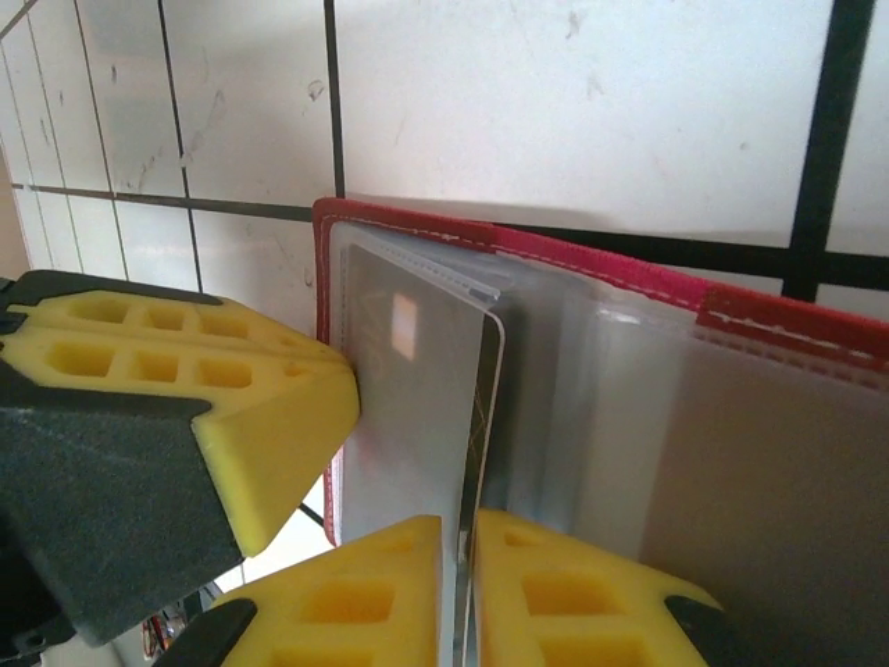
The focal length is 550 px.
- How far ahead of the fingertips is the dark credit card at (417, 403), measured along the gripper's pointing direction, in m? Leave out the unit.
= 0.019
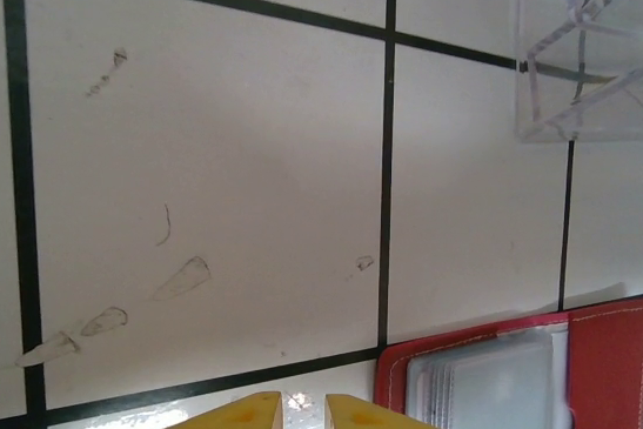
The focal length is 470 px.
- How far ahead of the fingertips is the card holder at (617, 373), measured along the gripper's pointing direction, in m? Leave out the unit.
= 0.096
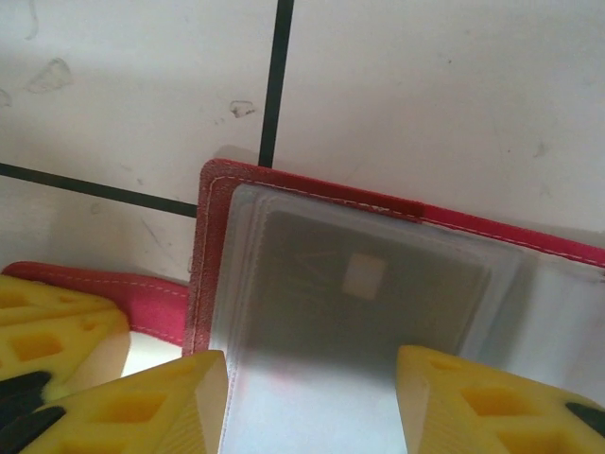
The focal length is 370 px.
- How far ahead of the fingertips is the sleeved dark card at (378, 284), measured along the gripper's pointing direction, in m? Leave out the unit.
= 0.011
